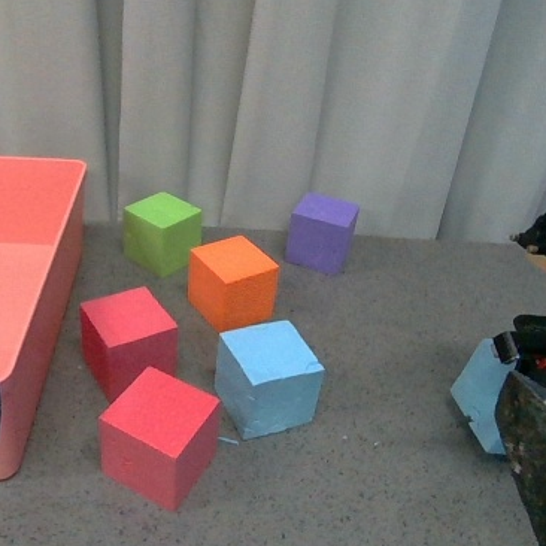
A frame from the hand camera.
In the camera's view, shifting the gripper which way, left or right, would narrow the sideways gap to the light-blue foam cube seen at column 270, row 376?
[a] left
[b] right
b
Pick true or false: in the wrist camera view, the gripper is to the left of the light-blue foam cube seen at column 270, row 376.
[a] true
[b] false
a
